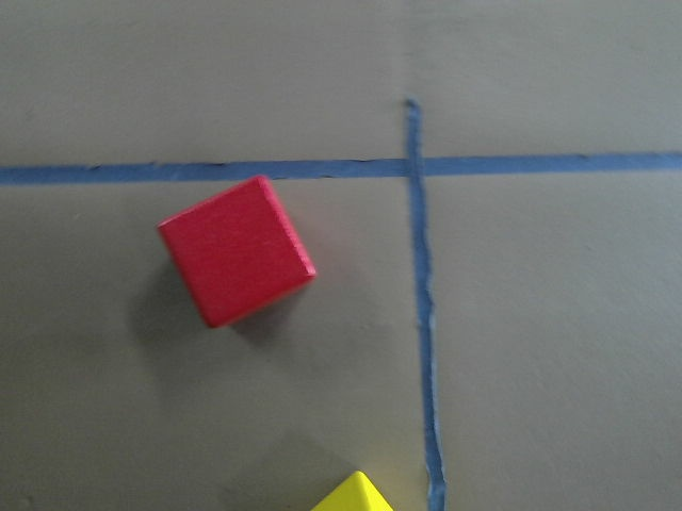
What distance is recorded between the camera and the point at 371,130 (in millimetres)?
263

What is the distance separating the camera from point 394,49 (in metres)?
0.269

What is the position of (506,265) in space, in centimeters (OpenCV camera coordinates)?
(8.7, 0.4, 26.1)

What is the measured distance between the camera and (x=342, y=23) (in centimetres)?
26.8

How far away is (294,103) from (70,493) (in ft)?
0.728

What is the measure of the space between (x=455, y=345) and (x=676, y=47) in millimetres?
213

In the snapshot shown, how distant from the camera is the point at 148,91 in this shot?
0.257 m

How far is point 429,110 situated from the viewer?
0.874ft

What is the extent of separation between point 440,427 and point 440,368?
0.096 feet

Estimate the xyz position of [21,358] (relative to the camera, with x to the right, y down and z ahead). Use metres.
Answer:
(-0.155, 0.048, 0.239)

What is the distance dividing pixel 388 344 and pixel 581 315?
0.104 metres

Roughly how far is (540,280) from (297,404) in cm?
14.2

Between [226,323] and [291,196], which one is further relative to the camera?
[291,196]

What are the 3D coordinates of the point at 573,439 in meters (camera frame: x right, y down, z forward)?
(0.120, 0.093, 0.255)

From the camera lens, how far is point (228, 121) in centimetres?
25.8

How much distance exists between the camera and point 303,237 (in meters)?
0.255

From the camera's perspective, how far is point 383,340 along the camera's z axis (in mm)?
253

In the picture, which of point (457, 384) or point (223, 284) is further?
point (457, 384)

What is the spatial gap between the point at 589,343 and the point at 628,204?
3.10 inches

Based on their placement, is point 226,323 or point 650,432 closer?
point 226,323

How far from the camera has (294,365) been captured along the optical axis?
0.249 m
